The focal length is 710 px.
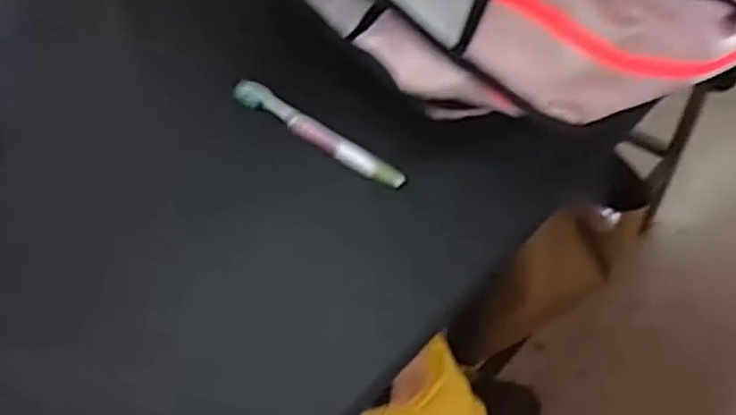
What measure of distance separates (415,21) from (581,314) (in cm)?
100.6

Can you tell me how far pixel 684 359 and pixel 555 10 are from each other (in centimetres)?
102.2

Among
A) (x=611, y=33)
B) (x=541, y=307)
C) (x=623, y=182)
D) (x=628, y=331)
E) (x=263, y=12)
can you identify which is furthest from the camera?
(x=628, y=331)

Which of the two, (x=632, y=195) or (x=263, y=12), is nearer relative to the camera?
(x=263, y=12)

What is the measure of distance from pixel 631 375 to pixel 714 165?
951 mm

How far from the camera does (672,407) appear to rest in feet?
4.07

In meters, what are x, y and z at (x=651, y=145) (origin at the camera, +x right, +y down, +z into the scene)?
(0.561, -0.123, 1.395)

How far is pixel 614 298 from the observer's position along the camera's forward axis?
4.688 ft

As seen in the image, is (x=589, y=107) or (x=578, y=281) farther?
(x=578, y=281)

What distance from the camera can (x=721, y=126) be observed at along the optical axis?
2051mm

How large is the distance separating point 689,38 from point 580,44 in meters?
0.07

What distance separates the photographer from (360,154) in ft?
1.92

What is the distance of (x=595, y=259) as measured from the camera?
951mm

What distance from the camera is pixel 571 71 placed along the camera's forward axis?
0.47 meters

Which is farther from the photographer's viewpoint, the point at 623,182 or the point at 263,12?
the point at 623,182

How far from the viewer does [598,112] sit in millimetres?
475

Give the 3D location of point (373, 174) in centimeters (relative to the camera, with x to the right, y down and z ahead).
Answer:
(0.5, -2.6, 57.3)

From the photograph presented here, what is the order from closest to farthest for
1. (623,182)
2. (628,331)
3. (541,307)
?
(623,182), (541,307), (628,331)

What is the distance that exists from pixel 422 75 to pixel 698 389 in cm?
98.5

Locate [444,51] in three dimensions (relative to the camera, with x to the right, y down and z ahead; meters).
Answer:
(0.059, -0.121, 0.548)

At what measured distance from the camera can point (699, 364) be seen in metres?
1.28

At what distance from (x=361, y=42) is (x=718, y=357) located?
1038 millimetres

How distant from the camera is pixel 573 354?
1325 mm
